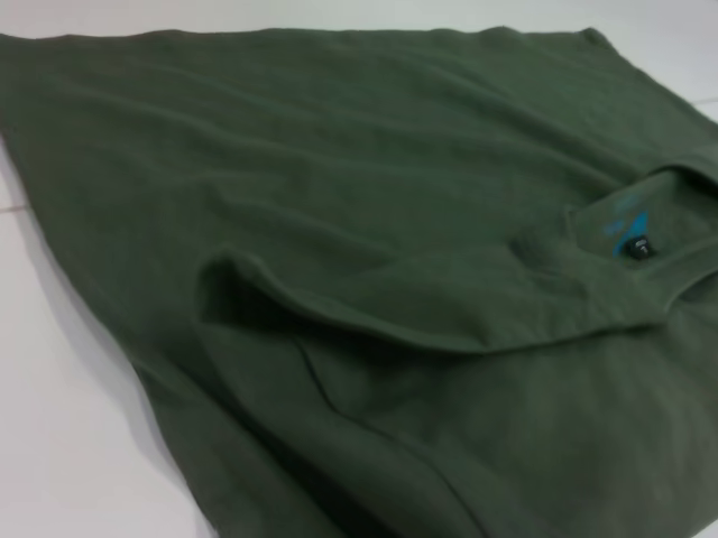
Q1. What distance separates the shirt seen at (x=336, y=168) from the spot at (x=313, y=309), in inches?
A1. 5.8 in

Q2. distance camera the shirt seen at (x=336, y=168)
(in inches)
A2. 15.4 in

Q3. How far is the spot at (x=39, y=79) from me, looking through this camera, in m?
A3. 0.403 m

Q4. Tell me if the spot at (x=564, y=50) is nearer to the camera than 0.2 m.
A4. no

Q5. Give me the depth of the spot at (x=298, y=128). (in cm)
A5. 41.8 cm

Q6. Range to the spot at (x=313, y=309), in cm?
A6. 26.4 cm

